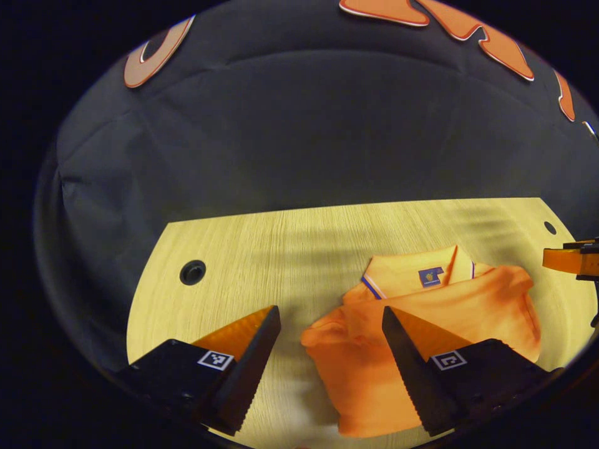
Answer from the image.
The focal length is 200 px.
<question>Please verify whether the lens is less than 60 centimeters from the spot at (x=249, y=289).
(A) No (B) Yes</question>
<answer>(B) Yes</answer>
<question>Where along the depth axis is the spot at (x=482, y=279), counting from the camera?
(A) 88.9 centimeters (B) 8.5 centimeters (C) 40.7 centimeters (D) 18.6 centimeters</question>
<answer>(D) 18.6 centimeters</answer>
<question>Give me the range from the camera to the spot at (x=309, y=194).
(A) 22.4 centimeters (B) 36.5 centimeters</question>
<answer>(B) 36.5 centimeters</answer>
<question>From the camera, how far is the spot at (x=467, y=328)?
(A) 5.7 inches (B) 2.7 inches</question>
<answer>(A) 5.7 inches</answer>
